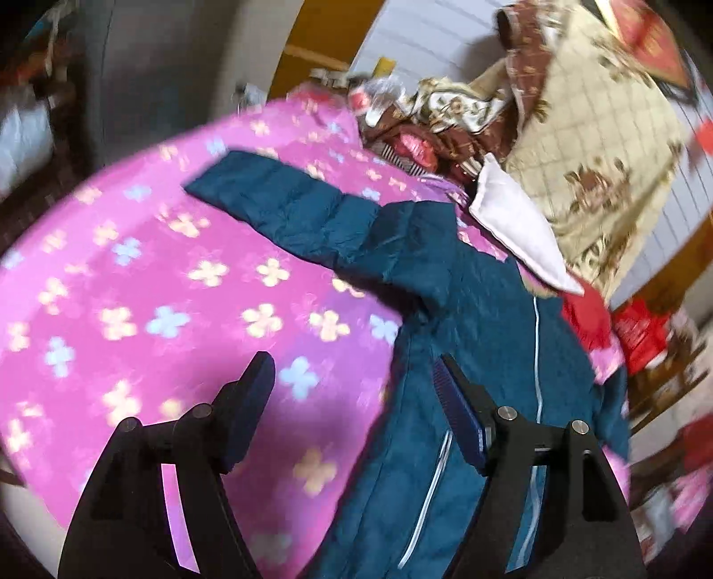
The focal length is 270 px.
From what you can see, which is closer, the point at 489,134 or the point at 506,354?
the point at 506,354

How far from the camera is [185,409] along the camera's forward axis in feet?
0.652

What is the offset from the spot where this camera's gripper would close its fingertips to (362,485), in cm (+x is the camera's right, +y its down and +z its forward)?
(0.8, 13.2, 6.5)

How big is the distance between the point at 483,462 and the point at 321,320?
0.864ft

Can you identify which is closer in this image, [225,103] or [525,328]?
[525,328]

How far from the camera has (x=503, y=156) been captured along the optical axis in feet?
2.516

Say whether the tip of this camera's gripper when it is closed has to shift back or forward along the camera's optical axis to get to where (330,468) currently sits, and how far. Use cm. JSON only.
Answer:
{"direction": "forward", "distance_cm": 9.0}

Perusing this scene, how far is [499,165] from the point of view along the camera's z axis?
79.1 centimetres

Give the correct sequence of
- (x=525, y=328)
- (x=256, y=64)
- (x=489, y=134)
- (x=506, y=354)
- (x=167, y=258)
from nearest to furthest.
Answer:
(x=167, y=258) → (x=506, y=354) → (x=525, y=328) → (x=489, y=134) → (x=256, y=64)

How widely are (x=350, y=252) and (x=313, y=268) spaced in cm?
5.3

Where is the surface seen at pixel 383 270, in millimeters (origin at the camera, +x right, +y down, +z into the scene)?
(35, -25, 320)

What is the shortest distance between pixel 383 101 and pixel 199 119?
0.960 metres

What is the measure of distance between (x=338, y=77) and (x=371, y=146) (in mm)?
292

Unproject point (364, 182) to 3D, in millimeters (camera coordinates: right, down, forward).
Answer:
(24, -225, 538)

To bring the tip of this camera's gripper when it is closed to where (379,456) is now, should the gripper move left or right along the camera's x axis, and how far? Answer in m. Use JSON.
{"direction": "right", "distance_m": 0.024}

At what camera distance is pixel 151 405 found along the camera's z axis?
0.184 meters

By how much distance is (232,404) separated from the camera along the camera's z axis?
7.5 cm

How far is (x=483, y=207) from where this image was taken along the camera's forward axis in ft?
2.045

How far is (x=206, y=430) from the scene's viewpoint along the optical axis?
0.065 metres

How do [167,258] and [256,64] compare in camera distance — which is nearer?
[167,258]

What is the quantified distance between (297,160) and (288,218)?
0.614ft

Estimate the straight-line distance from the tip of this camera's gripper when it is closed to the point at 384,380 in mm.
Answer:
184

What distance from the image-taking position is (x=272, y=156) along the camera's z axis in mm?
409

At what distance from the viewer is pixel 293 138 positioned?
50.7 cm

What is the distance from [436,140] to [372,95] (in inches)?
9.81

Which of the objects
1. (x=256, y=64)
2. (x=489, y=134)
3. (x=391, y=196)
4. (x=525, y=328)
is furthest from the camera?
(x=256, y=64)

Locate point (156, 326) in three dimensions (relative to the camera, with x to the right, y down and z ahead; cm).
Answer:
(-19.9, 3.5, 22.6)
